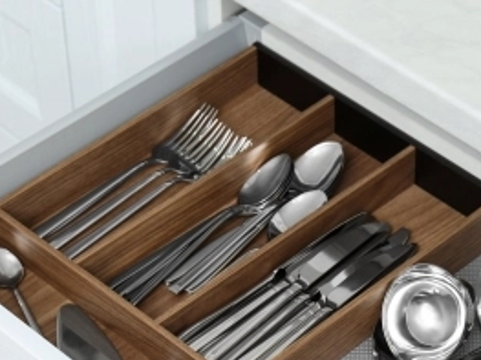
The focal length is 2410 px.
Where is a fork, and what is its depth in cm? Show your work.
Position in the image: (150, 190)
Edges: (55, 247), (240, 136)
Size in pixels = √((240 - 55)² + (247 - 136)²) = 216 px
True size ≈ 18.5 cm
Distance from the camera = focal length × true size / size in pixels = 2410 × 18.5 / 216 = 206.4 cm
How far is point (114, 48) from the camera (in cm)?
222.3
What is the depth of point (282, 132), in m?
2.028
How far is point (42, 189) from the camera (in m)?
1.986
